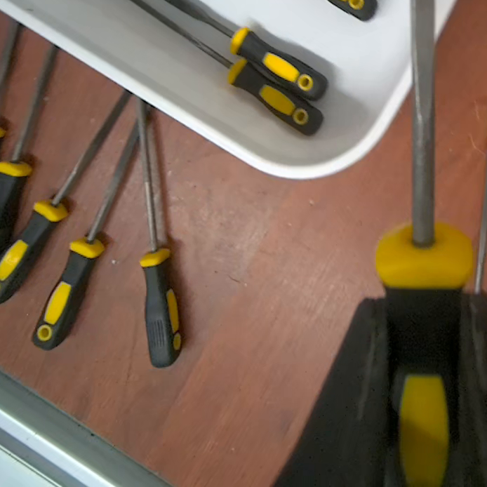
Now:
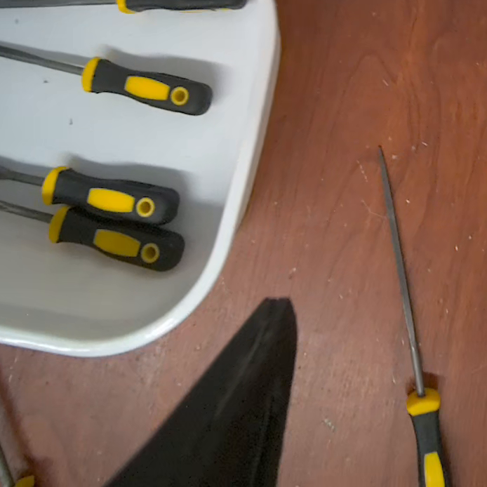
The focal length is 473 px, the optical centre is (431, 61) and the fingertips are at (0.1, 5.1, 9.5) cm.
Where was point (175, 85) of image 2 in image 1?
out of view
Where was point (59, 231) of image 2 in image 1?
[235, 76]
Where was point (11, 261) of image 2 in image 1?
[196, 84]
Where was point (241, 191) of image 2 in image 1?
[400, 99]
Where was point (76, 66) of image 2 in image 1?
out of view
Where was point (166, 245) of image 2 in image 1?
[312, 116]
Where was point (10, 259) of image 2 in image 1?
[196, 83]
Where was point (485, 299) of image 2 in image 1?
out of view
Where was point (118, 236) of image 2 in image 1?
[280, 96]
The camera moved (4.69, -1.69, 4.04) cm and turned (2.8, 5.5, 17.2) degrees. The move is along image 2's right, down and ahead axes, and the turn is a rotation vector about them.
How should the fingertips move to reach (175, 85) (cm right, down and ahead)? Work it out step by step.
In image 1: out of view, so can't triangulate
Depth by eye ≈ 22.5 cm
Right of the camera = (x − centre x) × depth ÷ focal length = (175 − 431) × 22.5 ÷ 473 = -12.2 cm
Down from the camera = (y − centre y) × depth ÷ focal length = (85 − 61) × 22.5 ÷ 473 = 1.1 cm
From the fingertips = (right, down, depth) − fingertips = (-12.2, 1.1, 22.5) − (0.1, 5.1, 9.5) = (-12.3, -4.0, 13.0) cm
Between the fingers? no
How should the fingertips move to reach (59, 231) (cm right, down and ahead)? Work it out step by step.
In image 1: (235, 76)
Lens distortion: small
With the camera's turn undone = (235, 76) rotated by (-2.8, -5.5, -17.2) degrees = (196, 167)
Parallax in x = 196 − 59 = 137 px
Pixels from centre = 196 − 431 = -235 px
Depth = (focal length × move right − pixels from centre × move ahead) ÷ parallax = (473 × 4.69 − (-235) × 4.04) ÷ 137 = (2218.37 − (-949.4)) ÷ 137 = 3167.77 ÷ 137 = 23.1 cm
Right of the camera ≈ -18.2 cm
Down from the camera ≈ 7.8 cm
From the fingertips = (right, down, depth) − fingertips = (-18.2, 7.8, 23.1) − (0.1, 5.1, 9.5) = (-18.3, 2.7, 13.6) cm
Between the fingers? no
